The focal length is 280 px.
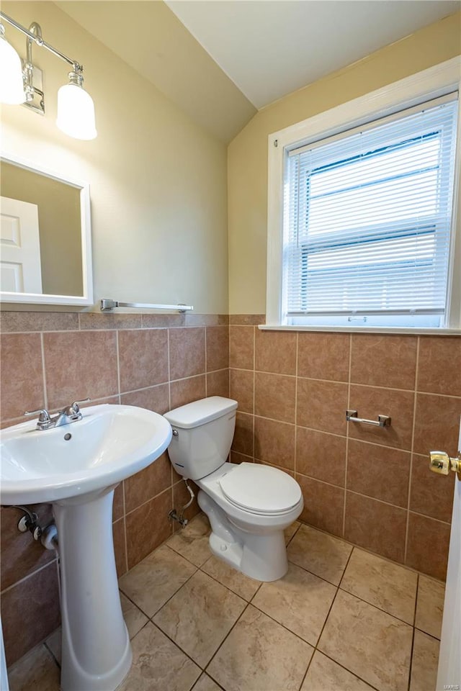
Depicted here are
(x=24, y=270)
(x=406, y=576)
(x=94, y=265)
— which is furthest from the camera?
(x=406, y=576)

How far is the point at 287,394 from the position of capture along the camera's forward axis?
164 centimetres

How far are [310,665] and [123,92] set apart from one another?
2.33 meters

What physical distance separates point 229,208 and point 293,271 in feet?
1.97

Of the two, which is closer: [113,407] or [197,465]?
[113,407]

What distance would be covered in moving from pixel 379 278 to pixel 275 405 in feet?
2.92

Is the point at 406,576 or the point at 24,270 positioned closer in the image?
the point at 24,270

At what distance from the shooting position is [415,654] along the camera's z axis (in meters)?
1.02

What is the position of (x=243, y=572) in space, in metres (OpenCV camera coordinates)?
(0.06, 1.09, 1.35)

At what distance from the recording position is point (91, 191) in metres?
1.09

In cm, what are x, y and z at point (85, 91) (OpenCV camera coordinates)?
(-51, -90, 99)

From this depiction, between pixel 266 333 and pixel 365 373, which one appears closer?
pixel 365 373

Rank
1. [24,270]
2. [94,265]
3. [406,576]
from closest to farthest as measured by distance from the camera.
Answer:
1. [24,270]
2. [94,265]
3. [406,576]

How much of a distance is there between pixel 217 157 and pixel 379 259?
1.13 meters

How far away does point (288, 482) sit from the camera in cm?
138

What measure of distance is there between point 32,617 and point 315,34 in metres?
2.55

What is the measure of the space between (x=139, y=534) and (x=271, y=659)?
2.36 feet

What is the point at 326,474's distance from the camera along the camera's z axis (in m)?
1.55

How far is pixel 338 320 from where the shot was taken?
4.96 ft

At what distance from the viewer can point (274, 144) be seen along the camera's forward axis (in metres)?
1.56

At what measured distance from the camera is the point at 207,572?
135 cm

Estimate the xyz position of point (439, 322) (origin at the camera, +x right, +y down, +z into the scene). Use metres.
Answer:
(0.94, -0.11, 1.26)

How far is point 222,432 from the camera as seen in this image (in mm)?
1532
